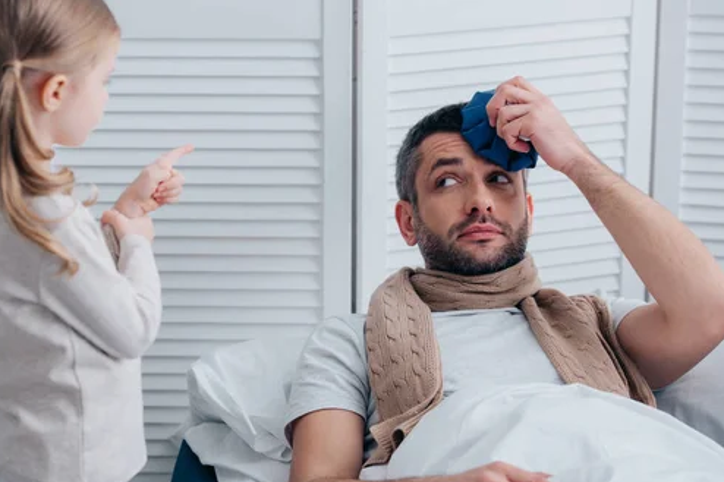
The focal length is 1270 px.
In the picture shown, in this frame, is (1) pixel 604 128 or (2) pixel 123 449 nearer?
(2) pixel 123 449

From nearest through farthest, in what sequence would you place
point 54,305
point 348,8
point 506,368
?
point 54,305, point 506,368, point 348,8

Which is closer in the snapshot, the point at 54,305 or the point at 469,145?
the point at 54,305

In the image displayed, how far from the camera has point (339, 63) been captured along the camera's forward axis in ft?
7.31

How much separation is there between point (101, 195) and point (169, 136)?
0.16m

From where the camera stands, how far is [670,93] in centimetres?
246

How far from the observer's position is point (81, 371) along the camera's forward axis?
1.46 m

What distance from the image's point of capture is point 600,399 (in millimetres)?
1613

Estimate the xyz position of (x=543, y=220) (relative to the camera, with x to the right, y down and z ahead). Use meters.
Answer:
(0.34, -0.04, 2.41)

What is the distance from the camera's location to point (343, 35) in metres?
2.22

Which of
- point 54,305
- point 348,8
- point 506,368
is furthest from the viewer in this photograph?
point 348,8

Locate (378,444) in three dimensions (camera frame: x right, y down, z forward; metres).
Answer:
(0.02, 0.28, 1.72)

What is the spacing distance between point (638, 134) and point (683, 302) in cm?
71

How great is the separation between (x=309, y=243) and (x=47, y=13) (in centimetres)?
99

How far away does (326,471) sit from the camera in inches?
67.7

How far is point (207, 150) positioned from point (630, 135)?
810mm

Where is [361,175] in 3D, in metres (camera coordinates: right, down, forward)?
(0.00, -0.12, 2.29)

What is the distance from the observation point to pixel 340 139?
7.43 ft

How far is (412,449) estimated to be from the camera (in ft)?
5.33

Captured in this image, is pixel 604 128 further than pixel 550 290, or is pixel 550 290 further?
pixel 604 128

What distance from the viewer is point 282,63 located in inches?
88.0

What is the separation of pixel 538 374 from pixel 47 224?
78 cm

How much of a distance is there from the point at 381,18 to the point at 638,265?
2.25ft
